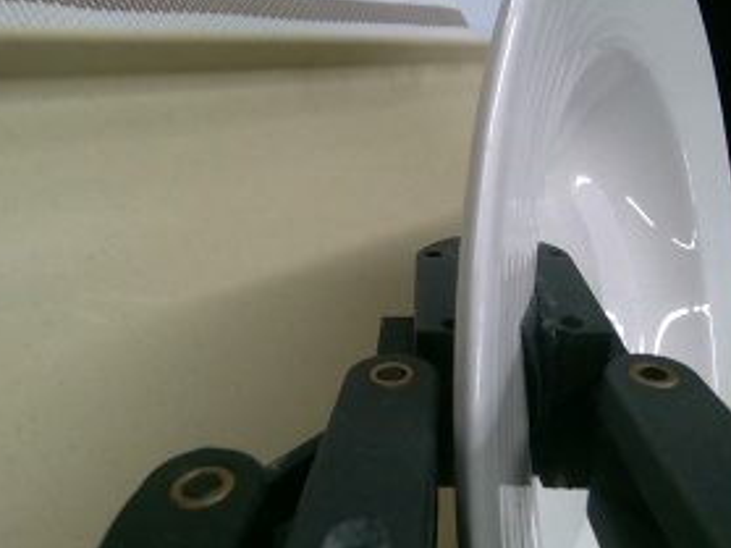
Estimate depth: the spot at (465, 64). (in meters)
Answer:
0.261 meters
Depth comparison between the plate seen at (606, 163) and the tray seen at (137, 229): which is farther?
Answer:
the plate
Need depth of the spot at (569, 376) from the camera. (in meters)
Answer:
0.076 meters
distance from camera to the spot at (299, 1)? (in meters)
Answer:
0.211 meters
Which is closest to the camera between the spot at (111, 106) and the spot at (695, 121)?
Answer:
the spot at (111, 106)
